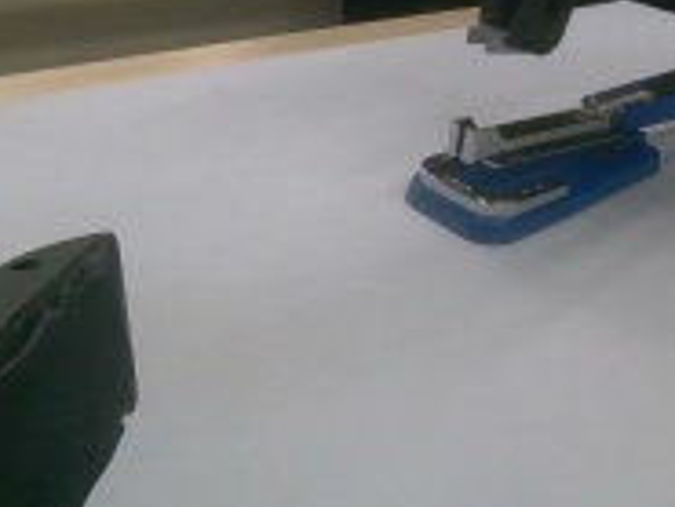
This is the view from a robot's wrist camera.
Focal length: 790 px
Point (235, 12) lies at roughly 60.4 inches from the camera.
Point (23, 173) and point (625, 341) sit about 10.0 inches from each other.
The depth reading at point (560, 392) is 9.5 inches.
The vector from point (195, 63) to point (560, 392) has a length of 14.7 inches.
